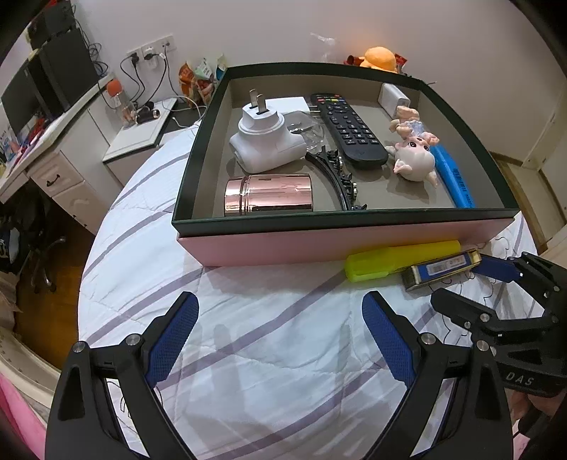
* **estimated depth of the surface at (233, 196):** 0.125 m.
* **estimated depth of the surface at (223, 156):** 0.203 m.
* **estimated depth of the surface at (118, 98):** 0.626 m.
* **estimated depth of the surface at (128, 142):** 0.712 m.
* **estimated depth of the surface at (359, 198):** 0.175 m.
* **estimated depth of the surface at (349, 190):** 0.164 m.
